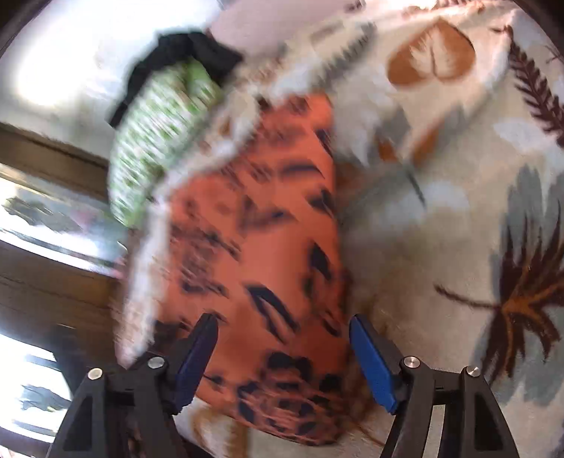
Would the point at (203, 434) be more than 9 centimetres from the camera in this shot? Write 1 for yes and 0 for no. 1
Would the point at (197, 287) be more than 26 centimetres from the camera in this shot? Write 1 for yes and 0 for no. 0
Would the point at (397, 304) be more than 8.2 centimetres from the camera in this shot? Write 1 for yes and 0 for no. 1
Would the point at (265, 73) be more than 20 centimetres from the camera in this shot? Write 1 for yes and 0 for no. 1
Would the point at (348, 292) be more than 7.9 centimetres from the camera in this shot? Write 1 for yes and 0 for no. 1
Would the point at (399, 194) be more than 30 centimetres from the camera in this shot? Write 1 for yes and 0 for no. 0
